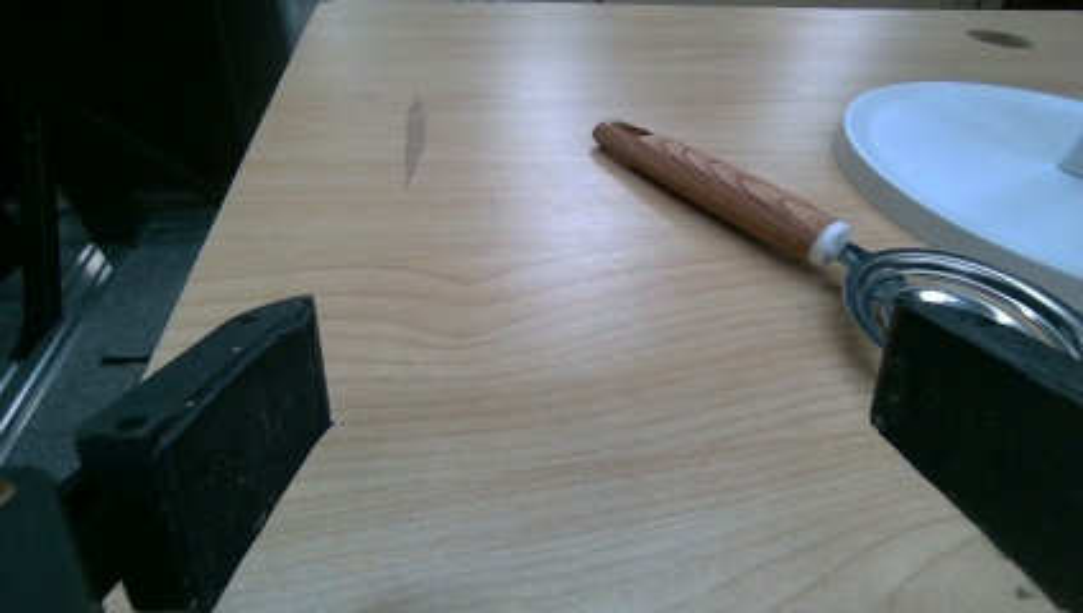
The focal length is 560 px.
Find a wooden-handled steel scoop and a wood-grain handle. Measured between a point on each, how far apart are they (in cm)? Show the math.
Wooden-handled steel scoop: pixel (897, 274), depth ≈ 18.2 cm
Wood-grain handle: pixel (754, 205), depth ≈ 20.6 cm
Difference across the image ≈ 4.7 cm
Depth difference = 20.6 − 18.2 = 2.4 cm
Distance = √(difference across the image² + depth difference²) = √(4.7² + 2.4²) = 5.3 cm
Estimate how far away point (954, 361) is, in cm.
7.5
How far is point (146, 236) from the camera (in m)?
1.31
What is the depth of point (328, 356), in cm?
16.2
